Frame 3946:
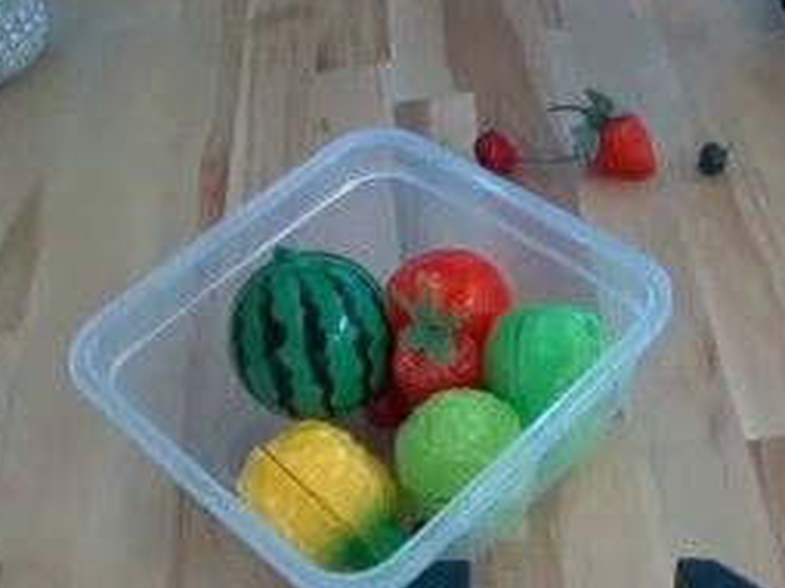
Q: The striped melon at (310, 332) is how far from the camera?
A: Approx. 371 mm
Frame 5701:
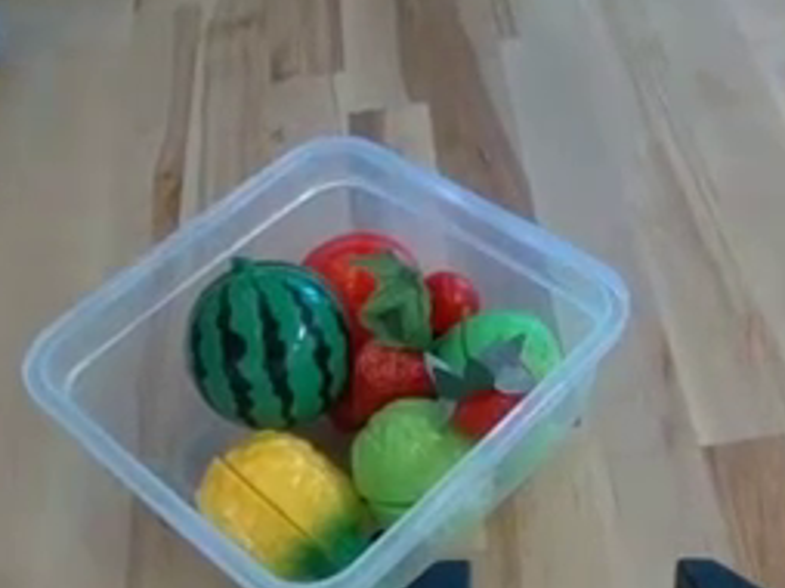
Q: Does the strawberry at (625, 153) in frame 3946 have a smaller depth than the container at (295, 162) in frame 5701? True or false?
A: False
